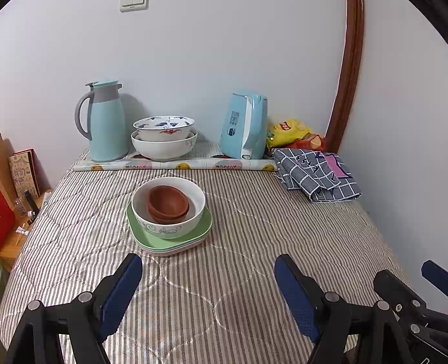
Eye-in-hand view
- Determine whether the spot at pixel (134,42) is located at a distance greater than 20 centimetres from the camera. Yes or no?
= Yes
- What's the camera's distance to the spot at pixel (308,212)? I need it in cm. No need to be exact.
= 46
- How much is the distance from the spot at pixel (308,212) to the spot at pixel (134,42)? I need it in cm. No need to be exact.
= 71
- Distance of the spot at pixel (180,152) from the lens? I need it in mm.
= 525
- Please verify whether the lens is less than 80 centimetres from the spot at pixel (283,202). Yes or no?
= Yes
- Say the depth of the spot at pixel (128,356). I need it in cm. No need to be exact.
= 16
